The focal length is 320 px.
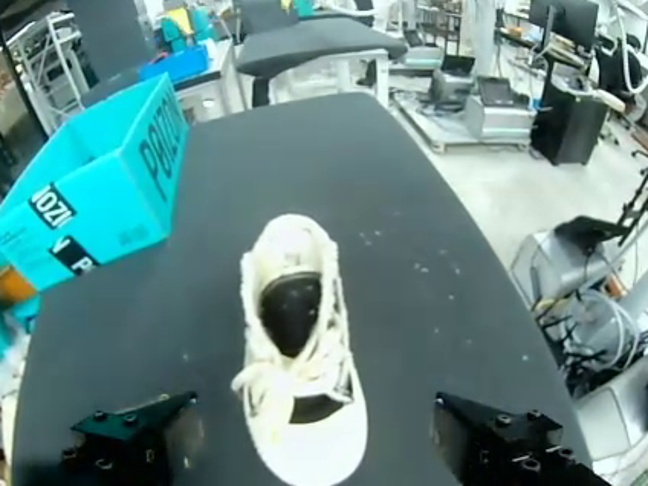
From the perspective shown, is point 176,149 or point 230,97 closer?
point 176,149

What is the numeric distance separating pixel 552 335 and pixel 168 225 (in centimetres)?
115.3

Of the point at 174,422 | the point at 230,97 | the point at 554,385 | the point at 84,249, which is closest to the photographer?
the point at 174,422

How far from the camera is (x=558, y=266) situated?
0.846 meters

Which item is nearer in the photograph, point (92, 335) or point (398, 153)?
point (92, 335)

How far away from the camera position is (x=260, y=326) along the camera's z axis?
22.9 cm

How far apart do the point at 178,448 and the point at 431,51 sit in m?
3.493

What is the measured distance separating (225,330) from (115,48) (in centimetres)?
170.2

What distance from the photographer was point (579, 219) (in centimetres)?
80.3

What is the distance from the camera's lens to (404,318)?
0.313 metres

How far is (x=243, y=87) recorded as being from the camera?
4.439 feet

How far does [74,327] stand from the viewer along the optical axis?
1.094 feet

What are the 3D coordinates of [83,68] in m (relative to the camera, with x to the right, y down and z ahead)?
(-2.591, -2.075, 2.443)

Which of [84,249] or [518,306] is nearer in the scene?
[518,306]

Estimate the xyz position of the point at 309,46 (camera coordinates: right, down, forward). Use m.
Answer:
(-0.055, -0.854, 1.211)

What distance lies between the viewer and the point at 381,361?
0.284 metres

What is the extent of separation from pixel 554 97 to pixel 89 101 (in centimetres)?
258.9

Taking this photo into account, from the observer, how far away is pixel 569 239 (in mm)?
897

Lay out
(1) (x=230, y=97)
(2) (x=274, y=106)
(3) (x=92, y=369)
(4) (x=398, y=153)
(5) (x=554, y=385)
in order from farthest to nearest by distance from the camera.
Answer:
(1) (x=230, y=97), (2) (x=274, y=106), (4) (x=398, y=153), (3) (x=92, y=369), (5) (x=554, y=385)

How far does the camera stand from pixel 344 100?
0.705 m

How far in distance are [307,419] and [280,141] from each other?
496mm

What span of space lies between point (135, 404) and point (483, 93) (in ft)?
6.910

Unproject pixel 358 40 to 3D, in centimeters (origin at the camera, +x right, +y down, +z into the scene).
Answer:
(15.9, -92.9, 125.9)
